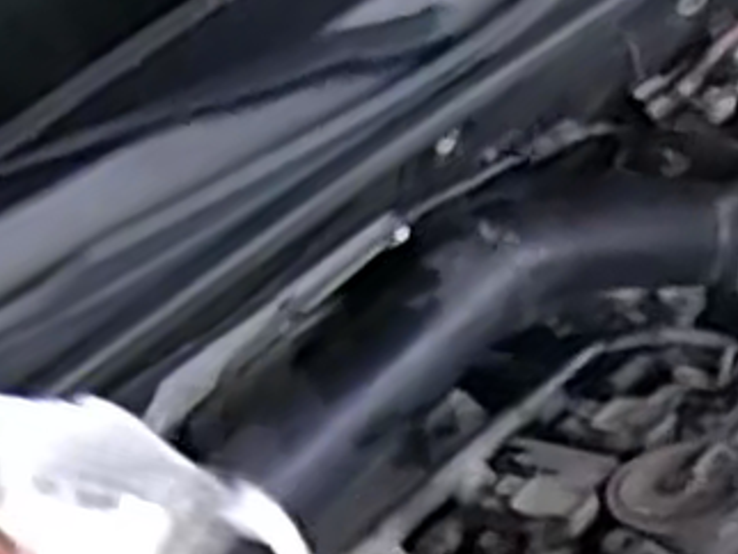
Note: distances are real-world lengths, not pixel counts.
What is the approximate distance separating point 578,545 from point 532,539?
0.028 meters

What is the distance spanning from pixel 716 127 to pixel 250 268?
39.7 centimetres

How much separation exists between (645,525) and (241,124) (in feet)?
1.253

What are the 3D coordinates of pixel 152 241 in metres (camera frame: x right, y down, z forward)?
(-0.130, -0.021, 1.022)

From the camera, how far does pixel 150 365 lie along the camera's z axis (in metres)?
1.053

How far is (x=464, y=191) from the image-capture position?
1264mm

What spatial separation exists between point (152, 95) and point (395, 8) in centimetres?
21.8

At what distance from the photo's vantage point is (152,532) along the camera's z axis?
0.491 metres

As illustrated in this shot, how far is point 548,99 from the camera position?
1322 millimetres

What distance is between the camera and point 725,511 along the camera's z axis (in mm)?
969

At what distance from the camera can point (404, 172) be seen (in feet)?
3.655

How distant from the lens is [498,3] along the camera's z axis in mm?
1263

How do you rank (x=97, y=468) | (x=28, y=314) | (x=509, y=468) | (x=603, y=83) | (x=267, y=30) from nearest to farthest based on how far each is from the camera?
(x=97, y=468), (x=28, y=314), (x=509, y=468), (x=267, y=30), (x=603, y=83)

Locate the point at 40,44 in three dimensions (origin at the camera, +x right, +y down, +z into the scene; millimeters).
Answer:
(-221, -156, 1144)

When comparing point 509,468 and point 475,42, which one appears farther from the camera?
point 475,42

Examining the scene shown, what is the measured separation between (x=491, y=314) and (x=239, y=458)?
0.672ft

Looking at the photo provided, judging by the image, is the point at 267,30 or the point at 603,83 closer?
the point at 267,30

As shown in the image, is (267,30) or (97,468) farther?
(267,30)

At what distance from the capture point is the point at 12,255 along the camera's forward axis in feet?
3.356

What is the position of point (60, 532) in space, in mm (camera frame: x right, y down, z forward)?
(-89, 74, 494)

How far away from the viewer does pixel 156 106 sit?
1.118m

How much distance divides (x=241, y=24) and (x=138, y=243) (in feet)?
0.723

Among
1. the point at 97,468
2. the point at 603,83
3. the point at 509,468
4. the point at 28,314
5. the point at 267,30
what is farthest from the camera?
the point at 603,83
